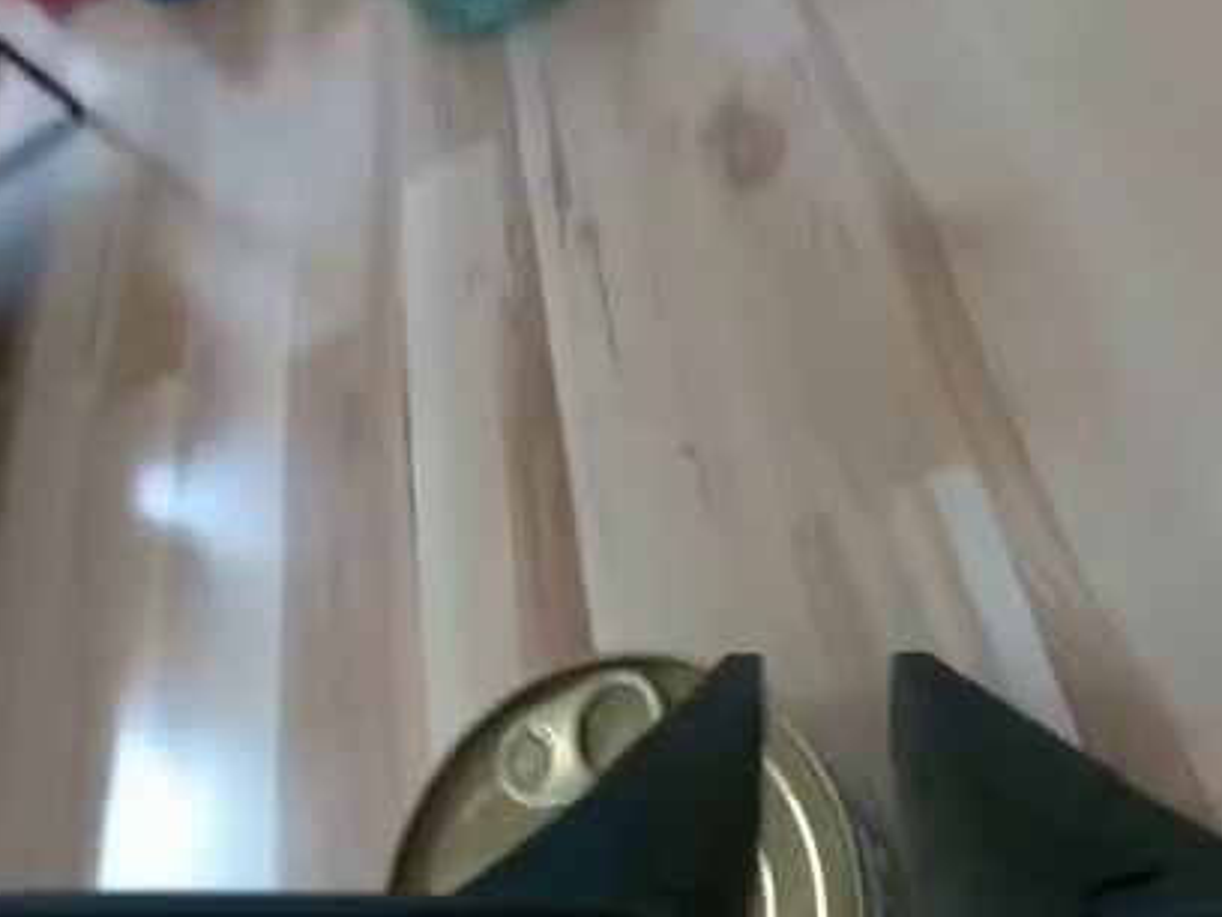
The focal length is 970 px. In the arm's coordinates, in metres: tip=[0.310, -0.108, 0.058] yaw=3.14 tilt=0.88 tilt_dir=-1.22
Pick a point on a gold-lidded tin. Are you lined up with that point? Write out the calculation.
Gold-lidded tin: at (525, 762)
Going straight down, the gripper lands at: (966, 812)
Offset right in the picture ≈ -0.068 m
Offset up in the picture ≈ 0.008 m
Picture right, in the arm's axes = (cos(yaw), sin(yaw)) = (cos(3.14), sin(3.14)) = (-1.000, 0.002)
Picture up, in the arm's axes = (-sin(yaw), cos(yaw)) = (-0.002, -1.000)
Move = offset right · picture right + offset up · picture up = -0.068 · (-1.000, 0.002) + 0.008 · (-0.002, -1.000) = (0.068, -0.008) m
Goal = tip + move = (0.310, -0.108) + (0.068, -0.008) = (0.378, -0.116) m
Distance to move = √(0.068² + (-0.008)²) = 0.068 m
Lined up (within 0.02 m)? 0.068 ≥ 0.02, so no
